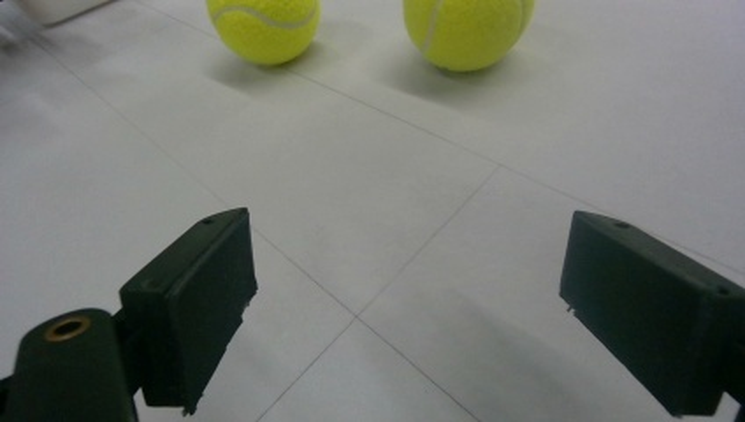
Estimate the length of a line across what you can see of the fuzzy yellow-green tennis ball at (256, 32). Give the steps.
Physical size ≈ 5.5 cm
Endpoints: (218, 32), (313, 32)
Size in pixels = 313 - 218 = 95 px
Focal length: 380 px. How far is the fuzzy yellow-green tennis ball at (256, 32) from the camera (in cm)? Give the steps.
Distance = focal length · physical size / size in pixels = 380 · 5.5 / 95 = 22.0 cm
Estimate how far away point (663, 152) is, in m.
0.165
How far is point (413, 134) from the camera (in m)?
0.191
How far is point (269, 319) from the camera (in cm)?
13.7
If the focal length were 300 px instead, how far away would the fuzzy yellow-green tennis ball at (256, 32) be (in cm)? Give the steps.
Distance = focal length · physical size / size in pixels = 300 · 5.5 / 95 = 17.4 cm
